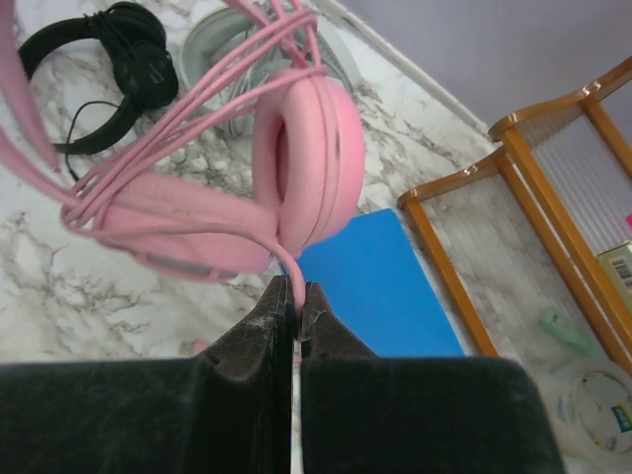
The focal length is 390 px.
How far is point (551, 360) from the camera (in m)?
0.463
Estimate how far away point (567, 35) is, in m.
0.440
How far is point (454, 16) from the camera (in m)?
0.506
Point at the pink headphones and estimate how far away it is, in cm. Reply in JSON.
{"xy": [185, 229], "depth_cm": 19.1}
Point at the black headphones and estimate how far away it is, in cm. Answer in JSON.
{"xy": [132, 37], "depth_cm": 41.8}
